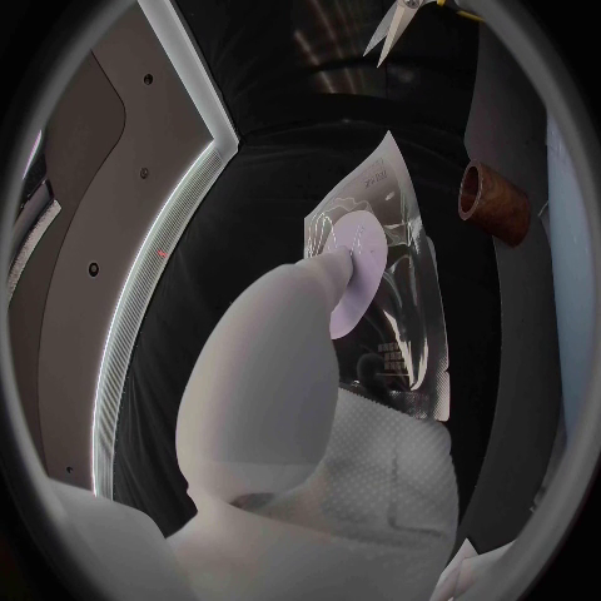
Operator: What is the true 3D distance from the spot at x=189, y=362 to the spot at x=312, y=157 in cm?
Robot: around 116.1 centimetres
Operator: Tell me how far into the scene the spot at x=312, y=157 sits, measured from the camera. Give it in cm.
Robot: around 91.2 centimetres
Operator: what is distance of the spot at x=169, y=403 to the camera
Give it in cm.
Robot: around 66.7 centimetres
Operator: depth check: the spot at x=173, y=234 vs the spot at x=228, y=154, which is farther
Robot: the spot at x=228, y=154
